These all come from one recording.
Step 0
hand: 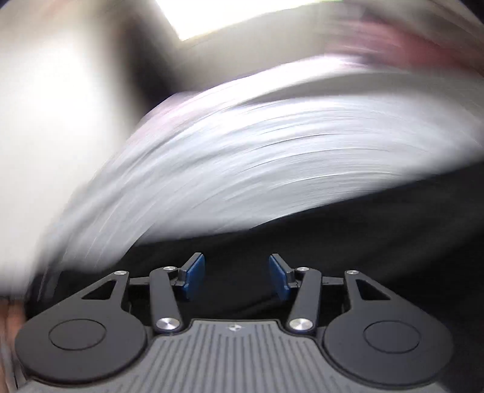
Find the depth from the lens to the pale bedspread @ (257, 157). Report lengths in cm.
I'd say 39.3 cm.
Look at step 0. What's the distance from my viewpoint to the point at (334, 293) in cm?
Roughly 8.2 cm from the viewpoint.
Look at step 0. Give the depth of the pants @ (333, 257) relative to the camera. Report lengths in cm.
Roughly 19.0 cm.
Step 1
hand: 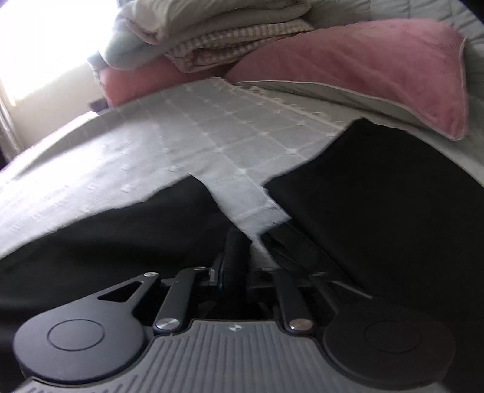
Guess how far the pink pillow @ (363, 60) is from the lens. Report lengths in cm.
I'd say 30.7 cm.
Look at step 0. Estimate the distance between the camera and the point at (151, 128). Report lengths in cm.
About 103.0 cm from the camera.
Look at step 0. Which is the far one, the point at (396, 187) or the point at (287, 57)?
The point at (287, 57), by depth.
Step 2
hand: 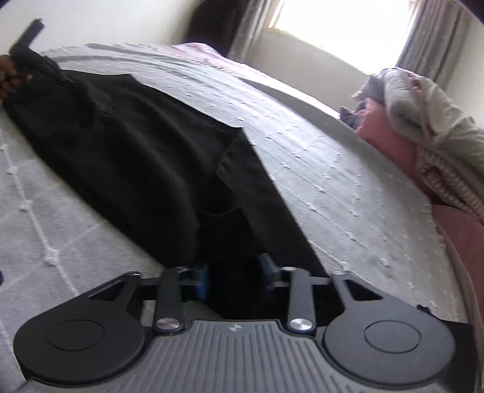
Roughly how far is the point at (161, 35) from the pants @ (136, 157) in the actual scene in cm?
About 216.5 cm apart.
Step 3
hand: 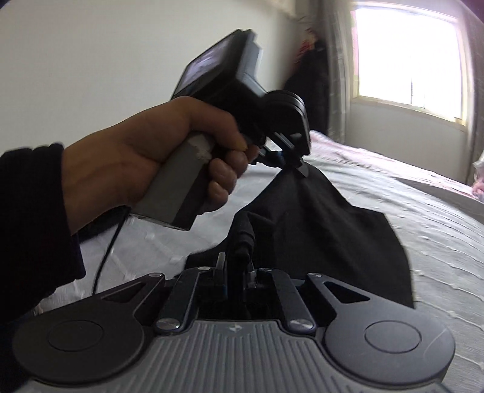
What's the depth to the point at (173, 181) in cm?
15.7 cm, roughly.
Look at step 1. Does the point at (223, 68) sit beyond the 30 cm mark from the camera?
Yes.
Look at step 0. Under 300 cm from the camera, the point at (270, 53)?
Yes.
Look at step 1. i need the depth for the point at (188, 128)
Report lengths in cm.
It's roughly 39.7 cm from the lens.
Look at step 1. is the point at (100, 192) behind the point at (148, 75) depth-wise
No.
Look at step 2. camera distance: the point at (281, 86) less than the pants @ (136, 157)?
No.
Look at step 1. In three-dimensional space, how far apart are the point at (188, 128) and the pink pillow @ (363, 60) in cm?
About 36.5 cm, straight-line.
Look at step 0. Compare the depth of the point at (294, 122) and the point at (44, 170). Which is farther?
Probably the point at (44, 170).
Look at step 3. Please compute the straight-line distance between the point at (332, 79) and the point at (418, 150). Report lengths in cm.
Roughly 113.3 cm in a straight line.
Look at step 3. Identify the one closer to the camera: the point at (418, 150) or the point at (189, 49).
The closer one is the point at (189, 49).
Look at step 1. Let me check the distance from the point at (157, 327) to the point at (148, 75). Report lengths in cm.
It's about 71.2 cm.
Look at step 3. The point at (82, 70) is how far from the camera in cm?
Close to 82.2 cm.
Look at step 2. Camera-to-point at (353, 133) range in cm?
64.5 cm, roughly.
